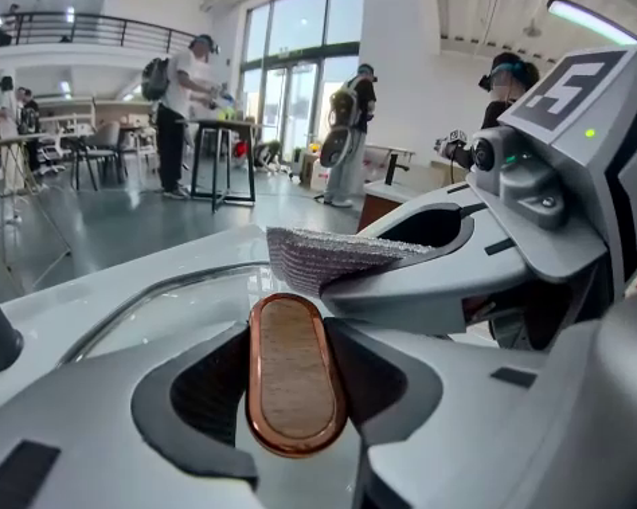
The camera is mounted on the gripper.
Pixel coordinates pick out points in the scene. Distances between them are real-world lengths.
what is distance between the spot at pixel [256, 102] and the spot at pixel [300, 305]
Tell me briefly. Just about 535 cm.
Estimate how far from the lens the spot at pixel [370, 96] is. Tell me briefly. Approximately 173 cm.
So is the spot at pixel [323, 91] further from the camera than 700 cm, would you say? no
